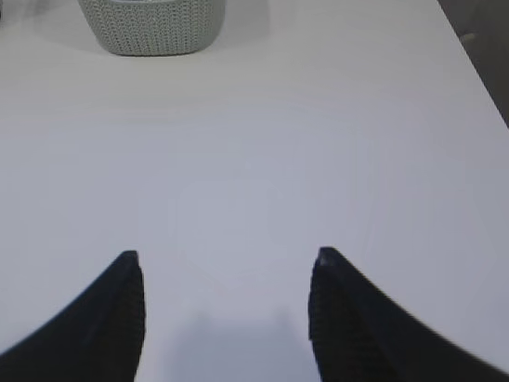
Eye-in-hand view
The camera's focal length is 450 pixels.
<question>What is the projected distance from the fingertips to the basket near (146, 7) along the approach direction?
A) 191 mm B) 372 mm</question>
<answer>B</answer>
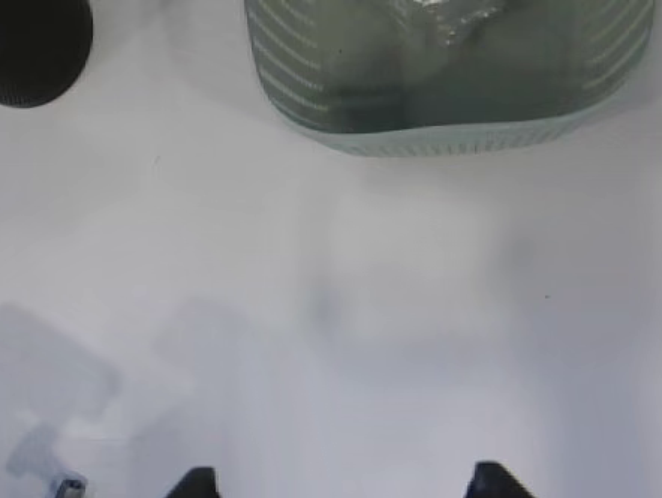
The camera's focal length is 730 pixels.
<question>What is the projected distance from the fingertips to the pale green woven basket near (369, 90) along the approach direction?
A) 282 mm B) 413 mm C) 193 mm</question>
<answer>A</answer>
